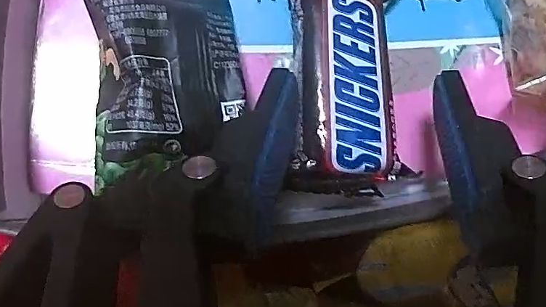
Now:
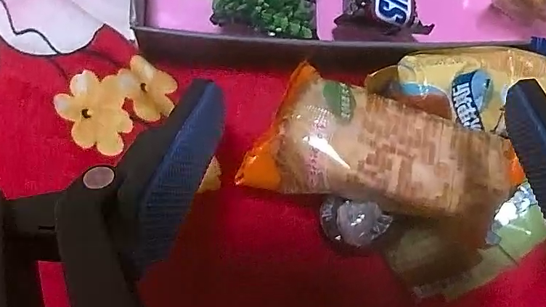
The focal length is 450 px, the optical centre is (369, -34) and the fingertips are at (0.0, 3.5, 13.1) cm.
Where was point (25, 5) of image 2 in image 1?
out of view
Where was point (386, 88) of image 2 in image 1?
[344, 295]
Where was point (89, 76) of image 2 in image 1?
out of view
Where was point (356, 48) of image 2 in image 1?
[293, 243]
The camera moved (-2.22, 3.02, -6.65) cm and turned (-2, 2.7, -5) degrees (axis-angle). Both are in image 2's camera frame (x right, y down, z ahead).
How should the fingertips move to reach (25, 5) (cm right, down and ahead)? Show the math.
In image 1: out of view, so can't triangulate
Depth by eye ≈ 12.1 cm
Right of the camera ≈ -11.8 cm
Down from the camera ≈ 1.3 cm
Offset = (right, down, depth) − fingertips = (-11.8, 1.3, 12.1) − (0.0, 3.5, 13.1) = (-11.8, -2.2, -1.0) cm
Would the fingertips close on that exact spot? no
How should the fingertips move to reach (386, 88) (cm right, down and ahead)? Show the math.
In image 1: (344, 295)
Lens distortion: too large to triangulate
Depth by eye ≈ 15.4 cm
Right of the camera = (x − centre x) × depth / focal length = (386 − 369) × 15.4 / 450 = 0.6 cm
Down from the camera = (y − centre y) × depth / focal length = (88 − (-34)) × 15.4 / 450 = 4.2 cm
Offset = (right, down, depth) − fingertips = (0.6, 4.2, 15.4) − (0.0, 3.5, 13.1) = (0.6, 0.7, 2.3) cm
Would the fingertips close on that exact spot? no
